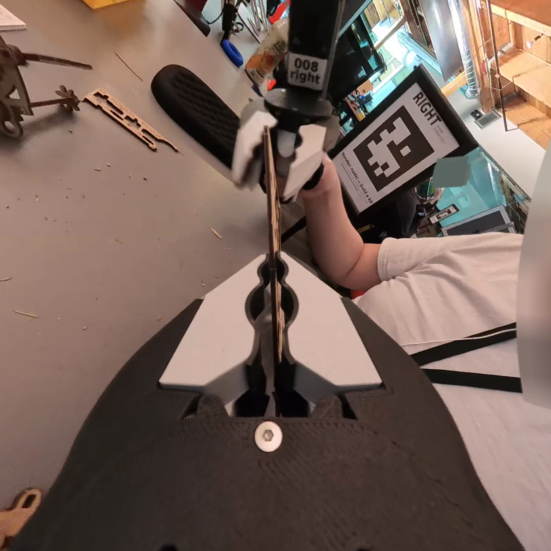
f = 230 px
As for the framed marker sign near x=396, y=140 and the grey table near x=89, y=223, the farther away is the framed marker sign.
